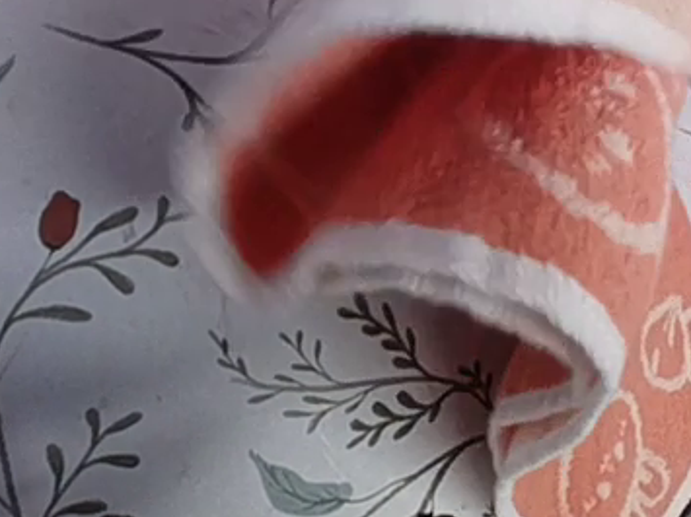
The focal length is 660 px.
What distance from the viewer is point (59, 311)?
11.7cm

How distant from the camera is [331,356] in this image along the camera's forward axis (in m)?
0.15

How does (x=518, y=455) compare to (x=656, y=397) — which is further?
(x=656, y=397)

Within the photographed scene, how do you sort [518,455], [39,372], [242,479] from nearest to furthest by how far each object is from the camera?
[39,372]
[242,479]
[518,455]

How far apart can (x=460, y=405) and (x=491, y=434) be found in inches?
0.45

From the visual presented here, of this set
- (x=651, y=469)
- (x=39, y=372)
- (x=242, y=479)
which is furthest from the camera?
(x=651, y=469)

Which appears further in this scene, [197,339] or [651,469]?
[651,469]

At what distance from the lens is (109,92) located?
126 mm

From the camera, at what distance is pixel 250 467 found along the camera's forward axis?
0.14 m

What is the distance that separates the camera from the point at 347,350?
153mm

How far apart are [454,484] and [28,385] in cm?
11.0

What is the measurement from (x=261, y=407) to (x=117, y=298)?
0.04m

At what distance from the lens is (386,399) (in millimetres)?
158

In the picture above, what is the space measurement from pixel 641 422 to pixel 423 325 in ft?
0.34

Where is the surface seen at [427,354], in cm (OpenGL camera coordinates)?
(2.1, -2.4, -16.7)

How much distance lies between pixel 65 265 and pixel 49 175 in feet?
0.06

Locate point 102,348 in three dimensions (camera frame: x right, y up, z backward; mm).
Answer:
(-46, -18, -121)

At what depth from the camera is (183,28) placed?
0.447ft

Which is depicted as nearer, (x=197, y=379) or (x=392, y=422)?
(x=197, y=379)

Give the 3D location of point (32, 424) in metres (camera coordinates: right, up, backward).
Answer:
(-0.058, -0.032, -0.112)

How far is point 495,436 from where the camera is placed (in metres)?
0.17

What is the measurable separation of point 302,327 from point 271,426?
0.02 m

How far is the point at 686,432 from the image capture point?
0.753 feet
